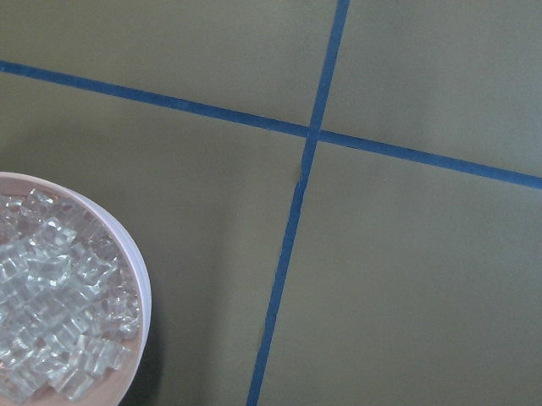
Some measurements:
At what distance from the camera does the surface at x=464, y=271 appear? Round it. 14 inches.
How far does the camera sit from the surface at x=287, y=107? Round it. 14 inches.
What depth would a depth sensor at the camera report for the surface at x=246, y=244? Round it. 14 inches.
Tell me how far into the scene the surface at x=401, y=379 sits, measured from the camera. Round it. 14 inches.
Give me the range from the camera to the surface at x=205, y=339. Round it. 14 inches.
